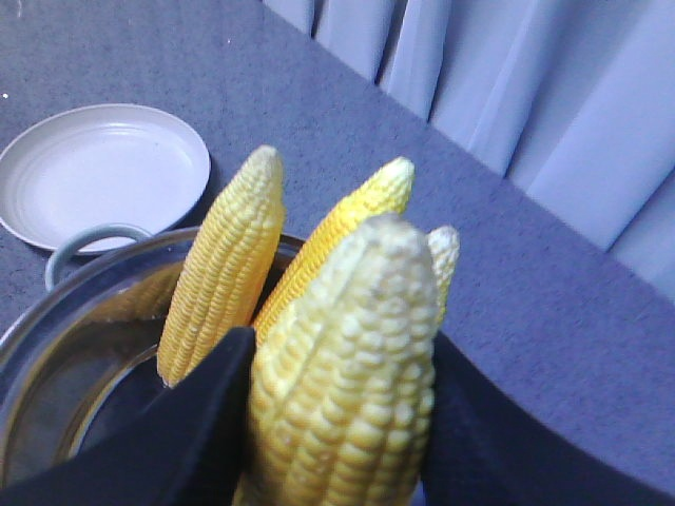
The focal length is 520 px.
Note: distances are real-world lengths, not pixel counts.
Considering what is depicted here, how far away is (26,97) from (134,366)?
412 millimetres

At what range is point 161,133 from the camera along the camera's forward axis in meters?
0.559

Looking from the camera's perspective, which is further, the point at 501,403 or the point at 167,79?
the point at 167,79

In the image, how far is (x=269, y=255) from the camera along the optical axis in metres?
0.282

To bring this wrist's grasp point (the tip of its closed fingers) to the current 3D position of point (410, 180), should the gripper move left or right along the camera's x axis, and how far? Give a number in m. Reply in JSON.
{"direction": "right", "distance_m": 0.037}

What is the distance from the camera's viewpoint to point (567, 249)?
53.7 centimetres

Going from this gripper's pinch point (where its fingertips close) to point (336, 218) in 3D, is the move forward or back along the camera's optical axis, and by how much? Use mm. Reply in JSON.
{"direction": "forward", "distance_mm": 146}

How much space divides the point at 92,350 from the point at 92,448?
27.3 cm

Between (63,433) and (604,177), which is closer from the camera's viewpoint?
(63,433)

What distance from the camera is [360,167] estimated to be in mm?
583

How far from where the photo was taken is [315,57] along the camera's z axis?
2.328ft

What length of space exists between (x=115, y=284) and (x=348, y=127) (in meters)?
0.378

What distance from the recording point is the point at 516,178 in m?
0.586

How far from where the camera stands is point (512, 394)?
0.430m

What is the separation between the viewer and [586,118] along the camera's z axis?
479 millimetres

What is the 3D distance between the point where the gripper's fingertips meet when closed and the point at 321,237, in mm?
157

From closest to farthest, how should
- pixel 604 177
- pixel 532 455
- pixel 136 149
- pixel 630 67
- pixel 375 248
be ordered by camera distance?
pixel 532 455, pixel 375 248, pixel 630 67, pixel 604 177, pixel 136 149

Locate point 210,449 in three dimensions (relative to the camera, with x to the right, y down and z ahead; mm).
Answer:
(-19, 32, 79)

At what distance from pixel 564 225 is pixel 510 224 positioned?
58mm

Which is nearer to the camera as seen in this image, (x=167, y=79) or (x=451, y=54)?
(x=451, y=54)

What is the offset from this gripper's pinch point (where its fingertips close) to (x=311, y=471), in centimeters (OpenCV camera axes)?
(-0.5, 1.4, -2.2)

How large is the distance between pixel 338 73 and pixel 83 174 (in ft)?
1.115

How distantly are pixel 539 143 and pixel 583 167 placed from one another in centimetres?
5.7

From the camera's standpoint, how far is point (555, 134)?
1.724ft

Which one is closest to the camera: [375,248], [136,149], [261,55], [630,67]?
[375,248]

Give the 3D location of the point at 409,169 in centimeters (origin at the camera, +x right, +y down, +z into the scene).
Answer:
(3.6, -3.4, 26.2)

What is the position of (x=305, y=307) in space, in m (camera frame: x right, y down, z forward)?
(-0.006, 0.013, 0.101)
